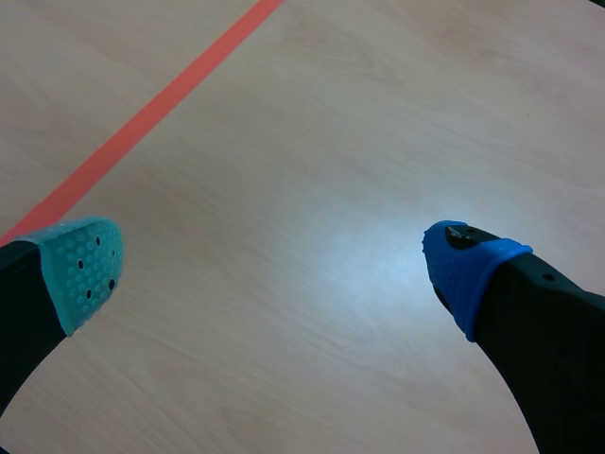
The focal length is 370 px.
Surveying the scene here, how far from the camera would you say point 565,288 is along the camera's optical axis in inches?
2.72

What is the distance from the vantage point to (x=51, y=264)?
84 mm

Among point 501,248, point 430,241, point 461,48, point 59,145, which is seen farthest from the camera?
point 461,48

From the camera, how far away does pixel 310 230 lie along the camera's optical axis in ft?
0.98

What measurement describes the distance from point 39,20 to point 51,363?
31.0 cm

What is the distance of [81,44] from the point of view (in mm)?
337

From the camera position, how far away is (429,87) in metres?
0.38

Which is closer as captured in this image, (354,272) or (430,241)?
(430,241)

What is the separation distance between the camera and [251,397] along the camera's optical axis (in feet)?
0.82

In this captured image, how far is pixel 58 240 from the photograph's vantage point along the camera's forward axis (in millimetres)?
86

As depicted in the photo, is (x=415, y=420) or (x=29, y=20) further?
(x=29, y=20)

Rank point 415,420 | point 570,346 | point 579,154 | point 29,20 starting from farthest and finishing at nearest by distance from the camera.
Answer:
point 579,154, point 29,20, point 415,420, point 570,346

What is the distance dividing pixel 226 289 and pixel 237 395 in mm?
73

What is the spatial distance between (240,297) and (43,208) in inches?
6.50

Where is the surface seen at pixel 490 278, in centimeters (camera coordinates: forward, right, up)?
(8.7, 4.3, -1.3)

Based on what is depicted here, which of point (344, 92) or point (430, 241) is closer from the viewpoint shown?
point (430, 241)

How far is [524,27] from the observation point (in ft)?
1.42

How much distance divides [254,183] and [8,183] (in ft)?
0.62

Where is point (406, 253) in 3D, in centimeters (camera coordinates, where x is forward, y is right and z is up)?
(30.4, 8.0, -2.3)

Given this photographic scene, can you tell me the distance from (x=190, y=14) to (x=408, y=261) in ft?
1.05

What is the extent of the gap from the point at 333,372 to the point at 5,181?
287 mm

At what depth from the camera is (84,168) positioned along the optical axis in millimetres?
293

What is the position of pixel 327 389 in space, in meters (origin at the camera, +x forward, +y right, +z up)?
(0.257, 0.013, -0.115)
